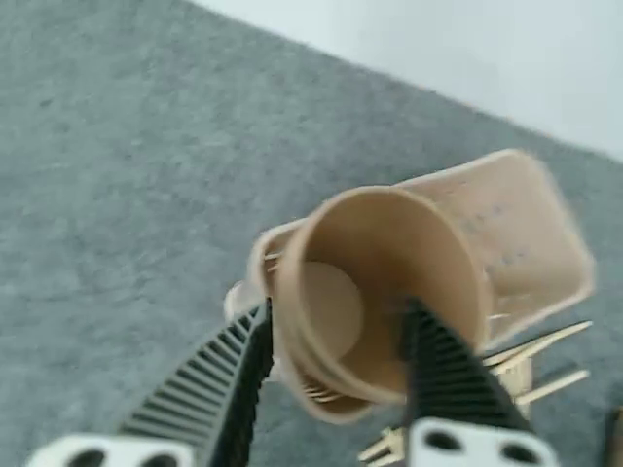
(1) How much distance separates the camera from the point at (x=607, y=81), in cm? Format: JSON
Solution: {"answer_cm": 36.5}
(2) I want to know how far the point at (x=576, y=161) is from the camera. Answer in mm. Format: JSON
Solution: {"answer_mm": 397}
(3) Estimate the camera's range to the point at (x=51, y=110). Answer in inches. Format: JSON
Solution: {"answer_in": 11.6}
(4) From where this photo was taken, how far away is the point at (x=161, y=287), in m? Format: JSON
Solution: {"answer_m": 0.292}
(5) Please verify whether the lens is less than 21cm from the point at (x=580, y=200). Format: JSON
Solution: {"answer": false}
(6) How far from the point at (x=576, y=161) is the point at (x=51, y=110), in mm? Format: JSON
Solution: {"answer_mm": 426}
